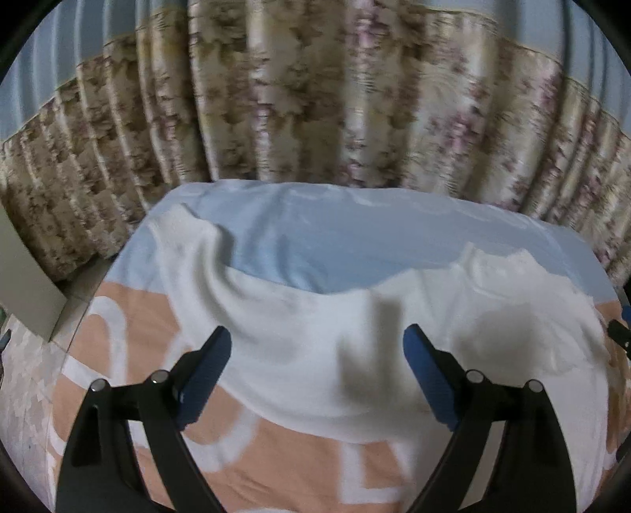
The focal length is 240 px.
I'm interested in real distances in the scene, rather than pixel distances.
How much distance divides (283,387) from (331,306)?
0.085 meters

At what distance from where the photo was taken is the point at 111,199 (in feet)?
2.259

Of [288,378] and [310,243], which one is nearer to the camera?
[288,378]

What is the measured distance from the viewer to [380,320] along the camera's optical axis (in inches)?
8.42

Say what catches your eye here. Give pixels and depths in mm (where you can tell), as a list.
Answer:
- grey panel [28, 284]
- sleeve [189, 245]: 280 mm
- floral curtain [315, 98]: 484 mm
- sweater [315, 347]: 192 mm

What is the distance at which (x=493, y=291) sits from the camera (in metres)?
0.236

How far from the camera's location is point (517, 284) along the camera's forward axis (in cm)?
24.3

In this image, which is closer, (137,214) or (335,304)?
(335,304)

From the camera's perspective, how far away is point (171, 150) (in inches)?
19.08

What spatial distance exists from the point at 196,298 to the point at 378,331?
18.4 cm

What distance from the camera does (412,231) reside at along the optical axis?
0.313 metres

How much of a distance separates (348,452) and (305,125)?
1.946 ft

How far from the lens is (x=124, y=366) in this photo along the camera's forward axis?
0.166 metres

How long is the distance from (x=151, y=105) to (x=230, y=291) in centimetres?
52.6

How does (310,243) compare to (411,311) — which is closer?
(411,311)

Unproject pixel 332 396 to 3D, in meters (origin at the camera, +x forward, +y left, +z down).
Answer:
(0.164, -0.013, 0.105)

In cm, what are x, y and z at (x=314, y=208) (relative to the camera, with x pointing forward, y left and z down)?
(33.5, 0.2, -7.1)

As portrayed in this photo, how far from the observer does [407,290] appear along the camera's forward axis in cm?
23.4
